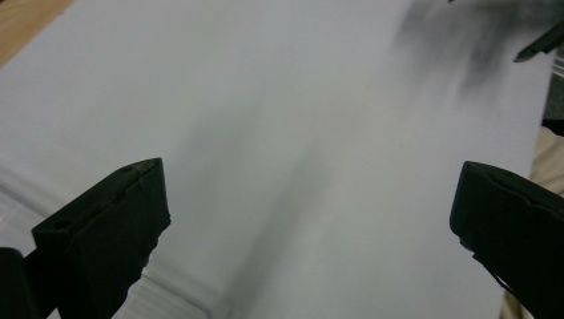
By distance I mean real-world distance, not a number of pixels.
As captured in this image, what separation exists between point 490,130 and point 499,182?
0.261 m

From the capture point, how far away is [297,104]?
28.5 cm

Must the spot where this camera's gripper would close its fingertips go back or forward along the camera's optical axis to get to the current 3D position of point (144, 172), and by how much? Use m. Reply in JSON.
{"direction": "back", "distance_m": 0.032}

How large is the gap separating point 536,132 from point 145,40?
0.411 meters

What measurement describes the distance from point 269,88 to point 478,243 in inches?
9.47

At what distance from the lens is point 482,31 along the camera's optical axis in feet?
1.088

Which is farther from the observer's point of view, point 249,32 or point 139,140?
point 249,32

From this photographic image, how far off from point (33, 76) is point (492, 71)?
1.562 feet

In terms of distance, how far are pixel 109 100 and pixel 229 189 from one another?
14.8 cm

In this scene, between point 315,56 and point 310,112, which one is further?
point 315,56

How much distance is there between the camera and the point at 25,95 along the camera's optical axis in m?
0.273

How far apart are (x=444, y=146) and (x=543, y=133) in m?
0.176

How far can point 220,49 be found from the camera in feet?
0.998

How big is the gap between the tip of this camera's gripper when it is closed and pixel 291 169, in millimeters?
149

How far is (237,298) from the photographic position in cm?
22.2

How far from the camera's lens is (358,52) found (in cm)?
31.2

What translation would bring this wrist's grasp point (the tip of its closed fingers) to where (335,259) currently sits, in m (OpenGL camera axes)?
(0.034, -0.076, -0.123)

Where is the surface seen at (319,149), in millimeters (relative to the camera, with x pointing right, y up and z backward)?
(37, 9, -269)

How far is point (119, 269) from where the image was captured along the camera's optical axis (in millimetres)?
69

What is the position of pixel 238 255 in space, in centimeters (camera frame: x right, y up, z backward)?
(-3.4, -7.8, -23.3)

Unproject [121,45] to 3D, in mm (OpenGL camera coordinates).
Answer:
(-167, 119, -300)

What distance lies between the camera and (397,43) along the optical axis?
1.046ft

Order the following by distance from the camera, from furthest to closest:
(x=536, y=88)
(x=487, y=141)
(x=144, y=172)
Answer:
(x=536, y=88) → (x=487, y=141) → (x=144, y=172)

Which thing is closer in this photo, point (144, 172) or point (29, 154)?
point (144, 172)

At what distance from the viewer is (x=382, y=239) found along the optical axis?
0.243 m

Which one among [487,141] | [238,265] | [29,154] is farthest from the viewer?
[487,141]

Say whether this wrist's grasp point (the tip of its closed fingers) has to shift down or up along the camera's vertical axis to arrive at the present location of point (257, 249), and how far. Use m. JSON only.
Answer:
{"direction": "down", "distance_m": 0.067}
